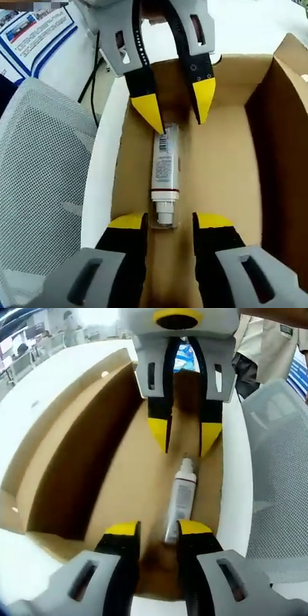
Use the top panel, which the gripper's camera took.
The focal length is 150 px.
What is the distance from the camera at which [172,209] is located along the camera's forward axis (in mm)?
145

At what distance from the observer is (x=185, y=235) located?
0.149 metres

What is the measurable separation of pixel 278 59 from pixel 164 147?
162 mm

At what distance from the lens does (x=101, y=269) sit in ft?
0.154

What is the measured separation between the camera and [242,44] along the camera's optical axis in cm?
23.4

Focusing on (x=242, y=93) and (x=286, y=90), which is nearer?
(x=286, y=90)

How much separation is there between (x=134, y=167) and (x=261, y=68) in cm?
16.8

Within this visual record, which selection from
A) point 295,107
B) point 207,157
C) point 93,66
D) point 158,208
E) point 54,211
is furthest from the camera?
point 93,66

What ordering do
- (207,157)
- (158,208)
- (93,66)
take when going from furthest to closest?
(93,66) > (207,157) > (158,208)

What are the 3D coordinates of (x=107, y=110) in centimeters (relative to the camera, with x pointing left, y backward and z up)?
(8.7, -26.6, 7.8)

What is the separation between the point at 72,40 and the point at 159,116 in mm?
2066

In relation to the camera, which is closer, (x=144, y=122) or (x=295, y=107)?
(x=295, y=107)

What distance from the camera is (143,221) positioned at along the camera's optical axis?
95 mm

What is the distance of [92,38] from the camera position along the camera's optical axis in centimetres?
147.6

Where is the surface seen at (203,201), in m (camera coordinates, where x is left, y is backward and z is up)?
(-0.054, -0.158, -0.053)

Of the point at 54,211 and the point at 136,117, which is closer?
the point at 136,117

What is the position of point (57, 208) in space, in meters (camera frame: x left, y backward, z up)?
(0.167, -0.212, -0.093)

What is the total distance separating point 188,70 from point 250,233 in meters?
0.172

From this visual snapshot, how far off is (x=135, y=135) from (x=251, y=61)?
142mm

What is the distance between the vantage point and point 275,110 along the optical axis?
0.120m

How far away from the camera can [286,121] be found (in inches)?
4.04

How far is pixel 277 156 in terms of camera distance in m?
0.122

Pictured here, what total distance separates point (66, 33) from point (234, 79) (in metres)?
2.052
